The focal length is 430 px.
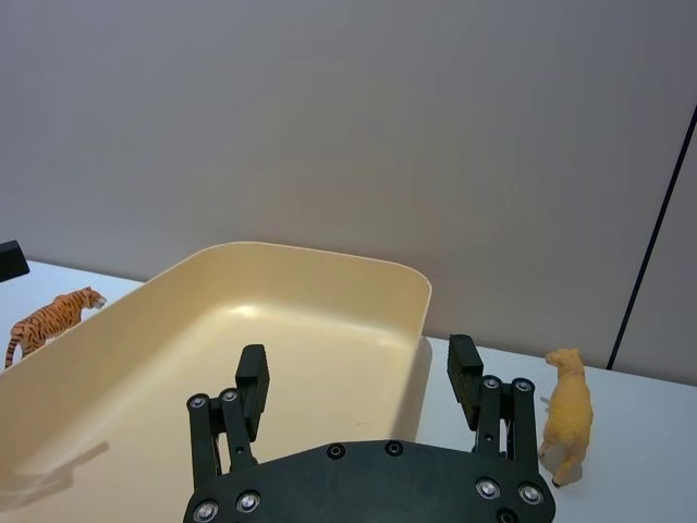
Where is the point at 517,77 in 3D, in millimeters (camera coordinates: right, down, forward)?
(140, -154, 355)

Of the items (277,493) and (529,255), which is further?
(529,255)

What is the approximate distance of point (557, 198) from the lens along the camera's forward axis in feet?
1.25

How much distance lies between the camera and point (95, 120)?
1.576 feet

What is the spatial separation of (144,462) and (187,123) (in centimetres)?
32.7

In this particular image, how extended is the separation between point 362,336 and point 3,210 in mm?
518

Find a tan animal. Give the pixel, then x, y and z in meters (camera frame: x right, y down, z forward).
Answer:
(567, 411), at (0.153, 0.106, 0.299)

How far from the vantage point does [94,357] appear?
33.5 centimetres

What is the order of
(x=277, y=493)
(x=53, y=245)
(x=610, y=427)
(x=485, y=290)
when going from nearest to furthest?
(x=277, y=493) → (x=610, y=427) → (x=485, y=290) → (x=53, y=245)

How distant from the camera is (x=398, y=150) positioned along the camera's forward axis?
15.92 inches

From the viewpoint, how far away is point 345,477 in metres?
0.11

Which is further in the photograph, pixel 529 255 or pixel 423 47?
pixel 529 255

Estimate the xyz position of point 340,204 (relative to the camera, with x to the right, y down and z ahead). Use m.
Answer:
(-0.011, -0.059, 0.442)

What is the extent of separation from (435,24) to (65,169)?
0.46 m

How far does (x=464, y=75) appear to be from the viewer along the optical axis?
365 millimetres

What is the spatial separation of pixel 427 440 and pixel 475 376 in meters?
0.21

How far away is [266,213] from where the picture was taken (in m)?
0.47

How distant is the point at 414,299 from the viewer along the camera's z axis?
0.42m
